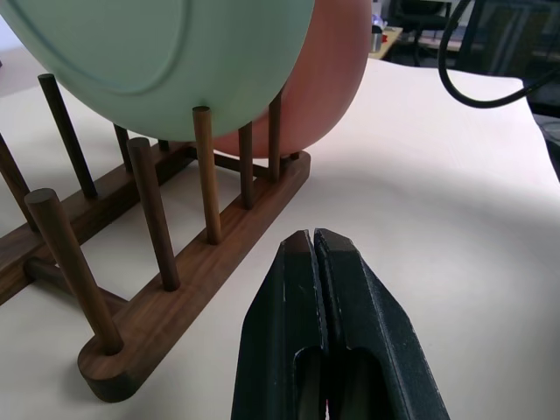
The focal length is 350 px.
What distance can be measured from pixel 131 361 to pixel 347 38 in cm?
19.3

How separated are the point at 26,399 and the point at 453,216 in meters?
0.266

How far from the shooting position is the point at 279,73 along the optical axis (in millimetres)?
151

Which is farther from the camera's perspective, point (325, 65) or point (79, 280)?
point (325, 65)

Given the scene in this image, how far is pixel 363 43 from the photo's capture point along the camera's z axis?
0.199 m

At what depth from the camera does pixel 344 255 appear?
8.0 cm

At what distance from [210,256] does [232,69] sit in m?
0.097

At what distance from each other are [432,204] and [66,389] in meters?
0.250

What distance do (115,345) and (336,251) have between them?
0.109 m

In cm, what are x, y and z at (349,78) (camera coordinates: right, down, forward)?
(4.3, -8.0, 21.0)

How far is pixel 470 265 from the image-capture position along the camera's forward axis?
211 millimetres

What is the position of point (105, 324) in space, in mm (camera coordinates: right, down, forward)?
(-66, 44, 133)

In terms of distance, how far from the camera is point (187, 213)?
0.819 ft

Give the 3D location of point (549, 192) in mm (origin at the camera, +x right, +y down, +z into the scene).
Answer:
(223, -14, 281)

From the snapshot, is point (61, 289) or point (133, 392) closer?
point (133, 392)

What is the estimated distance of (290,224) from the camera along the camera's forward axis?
0.239 meters

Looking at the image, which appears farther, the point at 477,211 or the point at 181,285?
the point at 477,211

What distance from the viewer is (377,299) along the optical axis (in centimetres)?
6.8

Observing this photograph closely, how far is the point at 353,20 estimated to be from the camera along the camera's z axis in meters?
0.187

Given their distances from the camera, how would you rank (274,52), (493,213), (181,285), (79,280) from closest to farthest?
(79,280) < (274,52) < (181,285) < (493,213)

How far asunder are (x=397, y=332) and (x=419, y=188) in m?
0.238

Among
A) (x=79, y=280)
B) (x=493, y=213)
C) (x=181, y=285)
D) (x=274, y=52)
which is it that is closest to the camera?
(x=79, y=280)

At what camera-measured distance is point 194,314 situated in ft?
0.575
